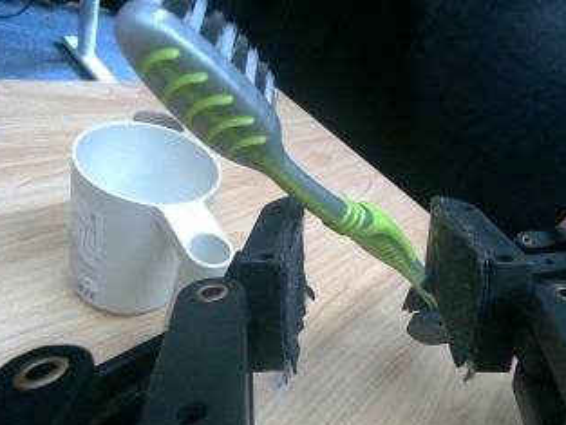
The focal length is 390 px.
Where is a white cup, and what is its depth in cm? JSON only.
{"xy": [150, 245], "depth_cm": 20.4}
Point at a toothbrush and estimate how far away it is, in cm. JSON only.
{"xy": [201, 69], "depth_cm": 6.3}
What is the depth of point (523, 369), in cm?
7.3
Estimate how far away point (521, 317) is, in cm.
7.3
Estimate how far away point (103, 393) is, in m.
0.06
